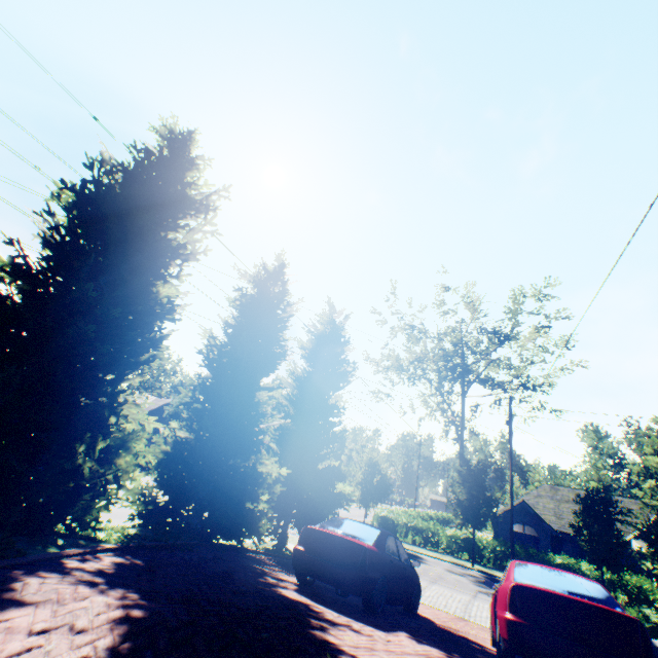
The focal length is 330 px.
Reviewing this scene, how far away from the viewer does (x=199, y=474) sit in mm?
10797

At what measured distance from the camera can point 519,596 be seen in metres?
5.02

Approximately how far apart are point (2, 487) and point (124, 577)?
8.15 feet

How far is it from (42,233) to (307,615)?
31.5 feet

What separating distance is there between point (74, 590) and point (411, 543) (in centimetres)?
2844

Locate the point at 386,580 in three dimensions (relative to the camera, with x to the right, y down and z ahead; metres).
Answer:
(1.23, 5.42, 7.09)

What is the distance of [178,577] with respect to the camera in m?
5.57

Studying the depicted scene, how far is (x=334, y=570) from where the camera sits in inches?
260

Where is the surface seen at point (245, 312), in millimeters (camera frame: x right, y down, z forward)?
(-3221, -652, 12648)

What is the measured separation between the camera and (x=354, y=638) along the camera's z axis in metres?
4.70

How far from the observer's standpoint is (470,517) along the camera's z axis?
74.5 feet

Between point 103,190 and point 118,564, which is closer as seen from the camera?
point 118,564

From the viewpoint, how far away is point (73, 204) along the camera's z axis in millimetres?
7160

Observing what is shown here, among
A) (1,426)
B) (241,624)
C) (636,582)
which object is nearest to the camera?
(241,624)

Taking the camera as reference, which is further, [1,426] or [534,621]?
[1,426]

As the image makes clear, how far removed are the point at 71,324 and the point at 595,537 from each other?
28926 millimetres

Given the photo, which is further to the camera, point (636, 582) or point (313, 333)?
point (636, 582)

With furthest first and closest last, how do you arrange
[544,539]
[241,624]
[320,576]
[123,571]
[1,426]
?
[544,539]
[320,576]
[1,426]
[123,571]
[241,624]

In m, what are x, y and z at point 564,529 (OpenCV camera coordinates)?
(21.90, 18.65, 30.53)

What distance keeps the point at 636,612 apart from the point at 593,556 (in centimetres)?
1294

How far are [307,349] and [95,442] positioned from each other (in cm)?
1161

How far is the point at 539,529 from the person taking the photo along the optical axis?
100 ft

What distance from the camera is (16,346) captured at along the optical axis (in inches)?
247
